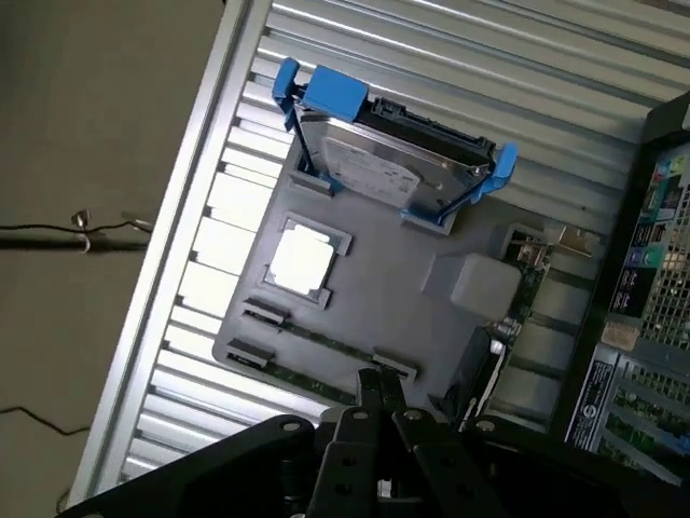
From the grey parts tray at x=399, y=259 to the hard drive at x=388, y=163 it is 12.9 centimeters.
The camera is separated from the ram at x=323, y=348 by 34.7 centimeters.
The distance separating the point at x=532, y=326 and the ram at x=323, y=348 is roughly 17.3 centimeters.
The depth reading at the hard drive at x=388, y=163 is 22.8 centimeters.
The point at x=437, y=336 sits 34.3 centimeters from the camera.
